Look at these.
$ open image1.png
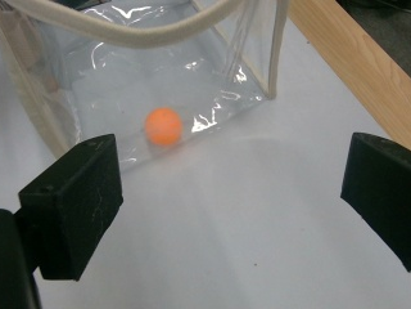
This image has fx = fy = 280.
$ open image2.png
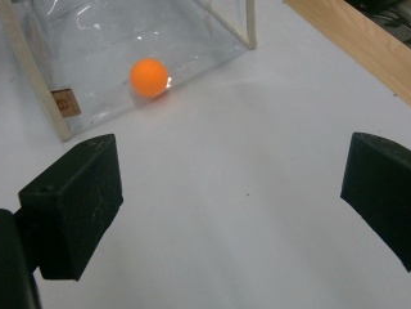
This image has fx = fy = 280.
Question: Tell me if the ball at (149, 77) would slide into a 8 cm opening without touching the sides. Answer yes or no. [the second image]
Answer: Yes.

